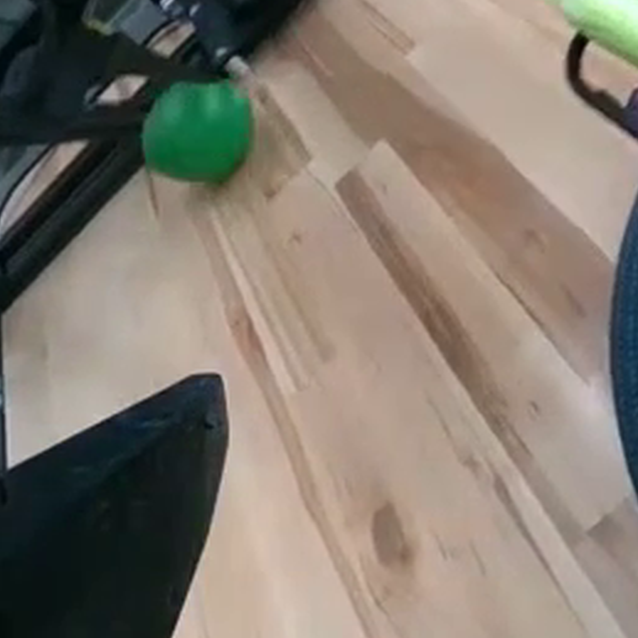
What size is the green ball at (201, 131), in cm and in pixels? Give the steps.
Physical size ≈ 7.3 cm
Edge pixels: (144, 131), (252, 131)
Size in pixels = 252 − 144 = 108 px
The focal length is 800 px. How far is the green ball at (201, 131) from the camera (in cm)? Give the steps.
Distance = focal length × physical size ÷ size in pixels = 800 × 7.3 ÷ 108 = 54.1 cm
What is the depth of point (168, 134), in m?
0.542
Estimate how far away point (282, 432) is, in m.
0.418
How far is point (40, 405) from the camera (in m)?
0.574
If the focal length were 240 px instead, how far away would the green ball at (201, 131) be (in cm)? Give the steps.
Distance = focal length × physical size ÷ size in pixels = 240 × 7.3 ÷ 108 = 16.2 cm
